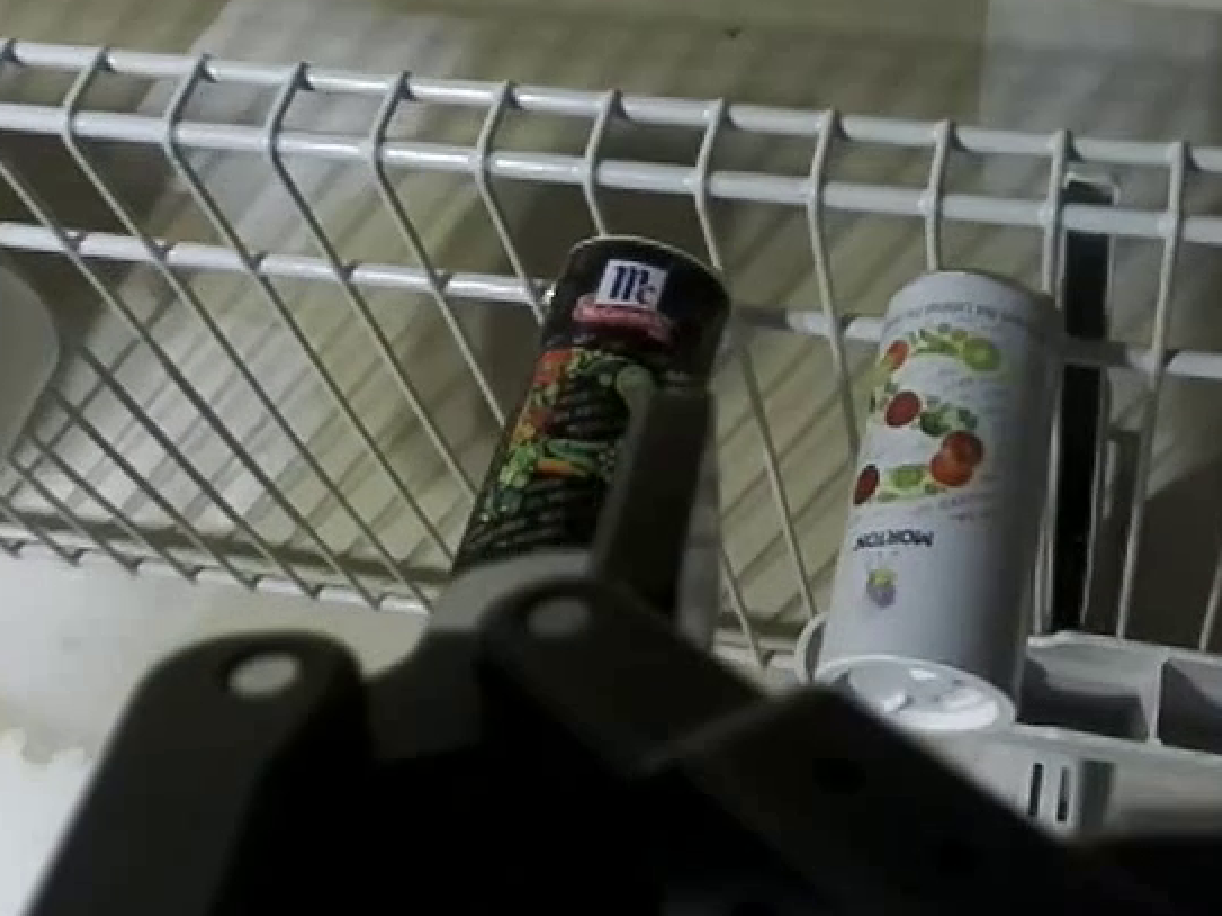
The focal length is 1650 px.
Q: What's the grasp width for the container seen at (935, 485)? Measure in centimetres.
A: The container seen at (935, 485) measures 3.9 centimetres across.
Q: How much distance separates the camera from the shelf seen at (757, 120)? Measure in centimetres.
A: The camera sees the shelf seen at (757, 120) at a depth of 36.5 centimetres.
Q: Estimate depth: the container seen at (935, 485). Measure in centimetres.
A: In this image, the depth of the container seen at (935, 485) is roughly 32.8 centimetres.
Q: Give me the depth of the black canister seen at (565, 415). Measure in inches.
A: The black canister seen at (565, 415) lies at roughly 13.5 inches from the camera.
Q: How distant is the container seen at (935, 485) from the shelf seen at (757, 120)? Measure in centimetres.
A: The shelf seen at (757, 120) and the container seen at (935, 485) are 9.2 centimetres apart.
